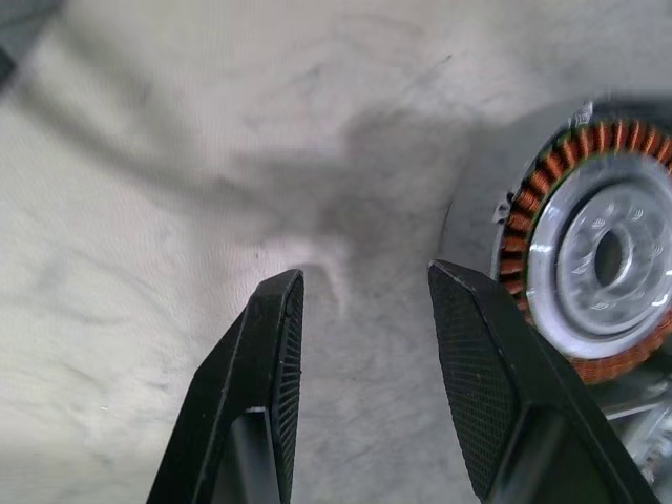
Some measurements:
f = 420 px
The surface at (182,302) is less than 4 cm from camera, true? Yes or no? no
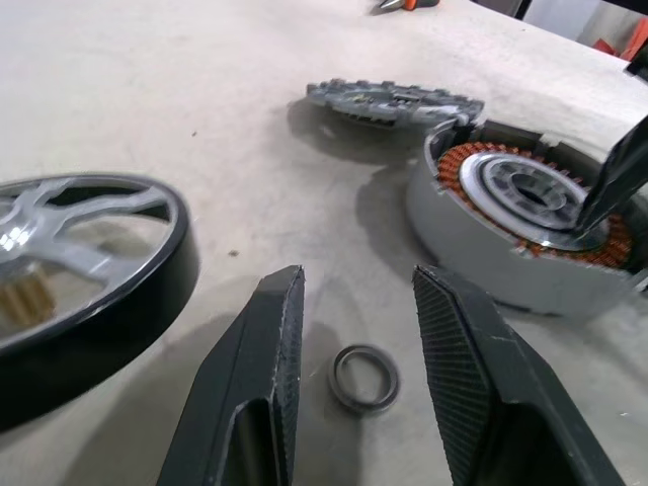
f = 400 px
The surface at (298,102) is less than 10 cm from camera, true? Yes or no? no
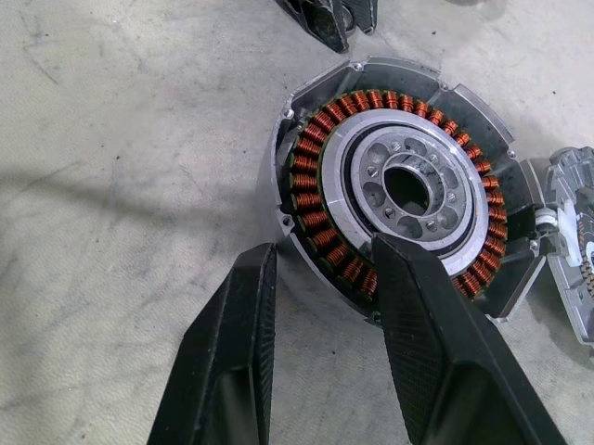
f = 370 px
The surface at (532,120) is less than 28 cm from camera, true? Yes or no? yes
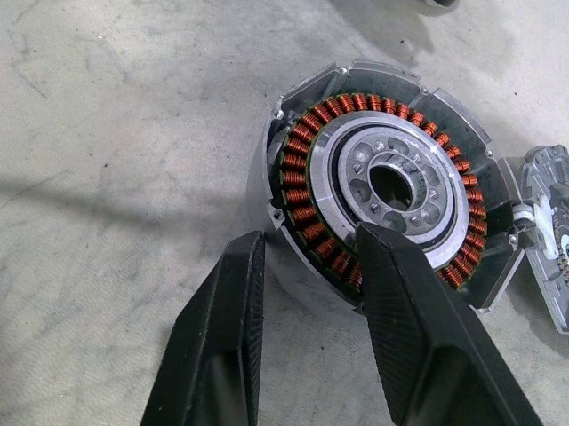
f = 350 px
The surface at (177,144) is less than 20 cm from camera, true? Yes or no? yes
